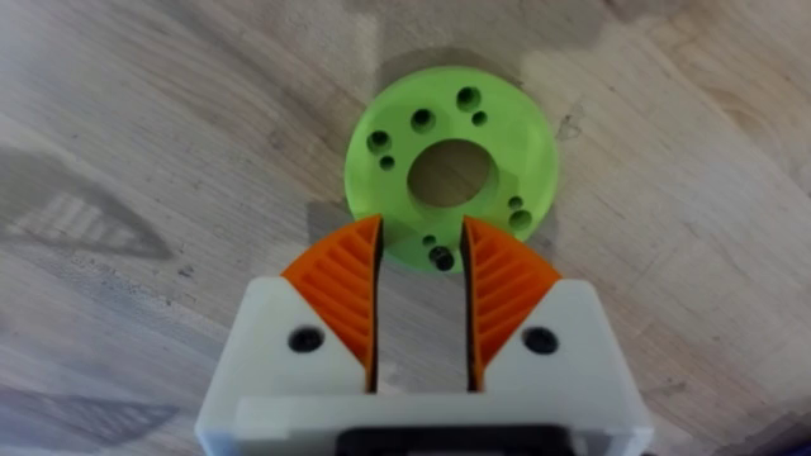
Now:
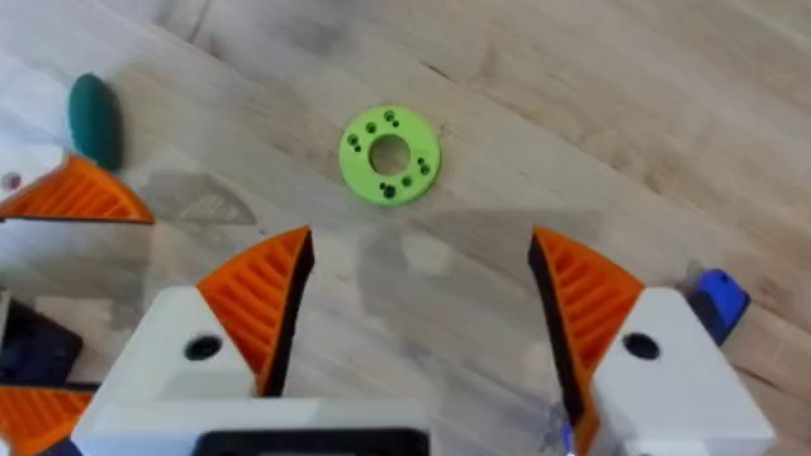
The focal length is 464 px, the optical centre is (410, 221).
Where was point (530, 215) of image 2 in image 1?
[672, 292]
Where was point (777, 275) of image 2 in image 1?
out of view
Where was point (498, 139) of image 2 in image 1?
[668, 157]
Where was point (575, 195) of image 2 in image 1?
[762, 269]
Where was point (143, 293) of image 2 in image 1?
out of view
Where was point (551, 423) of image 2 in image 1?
out of view
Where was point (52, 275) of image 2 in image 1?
out of view
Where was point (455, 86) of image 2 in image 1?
[619, 29]
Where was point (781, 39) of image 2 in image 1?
out of view
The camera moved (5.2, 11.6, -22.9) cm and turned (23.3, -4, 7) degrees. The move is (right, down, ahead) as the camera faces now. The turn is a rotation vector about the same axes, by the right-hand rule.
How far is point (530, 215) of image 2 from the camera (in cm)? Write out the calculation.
Match in image 1: (672, 292)
Lens distortion: small
Corrected for the turn = (672, 292) rotated by (-23.3, 4, -7) degrees = (783, 475)
Shift in y = 475 - 215 = 260 px
Pixels from centre = 475 - 221 = 254 px
Depth = (focal length * move down - pixels from centre * move ahead) / shift = (464 * 11.6 - 254 * (-22.9)) / 260 = (5382.4 - (-5816.6)) / 260 = 11199 / 260 = 43.1 cm
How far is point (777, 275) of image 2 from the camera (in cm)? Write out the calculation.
Match in image 1: out of view, so can't triangulate
Depth by eye ≈ 43.1 cm
